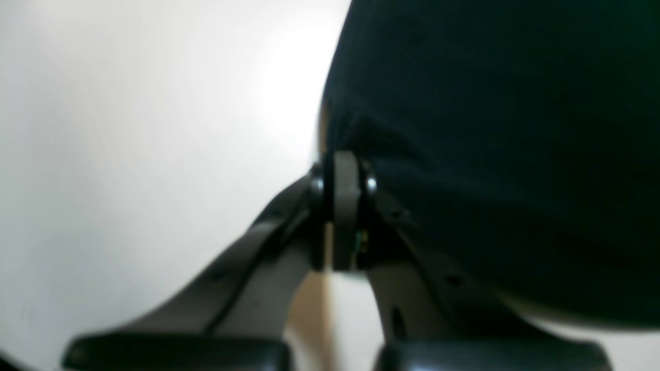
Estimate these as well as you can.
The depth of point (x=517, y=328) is 2.0 inches.
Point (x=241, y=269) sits 2.4 inches from the camera.
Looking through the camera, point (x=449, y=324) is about 2.1 inches away.
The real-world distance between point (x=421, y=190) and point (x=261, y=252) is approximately 4.8 inches.
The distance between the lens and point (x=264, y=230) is 3.0 inches.
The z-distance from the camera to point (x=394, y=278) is 3.1 inches.
